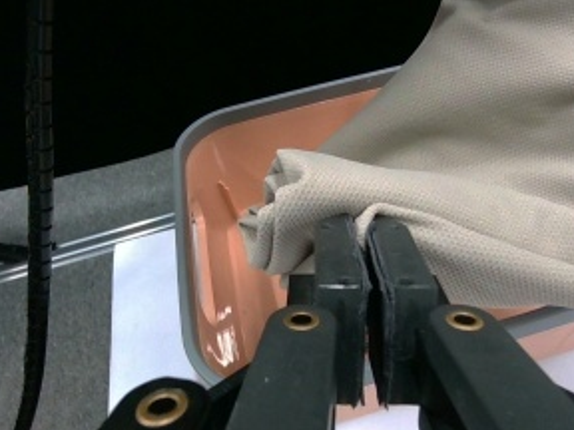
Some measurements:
**Question:** depth of the point at (513, 44)
**Answer:** Roughly 15.9 centimeters

**Question:** Which one's further back, the point at (60, 172) or the point at (90, 391)?
**Answer:** The point at (60, 172)

**Question:** camera to the point at (375, 241) distance pls
**Answer:** Roughly 9.5 centimeters

**Question:** Which has the larger distance to the camera, the point at (116, 251) or the point at (246, 52)?
**Answer:** The point at (246, 52)

**Question:** Checking: how far is the point at (80, 297) from my camera right now?
**Answer:** Roughly 114.4 centimeters

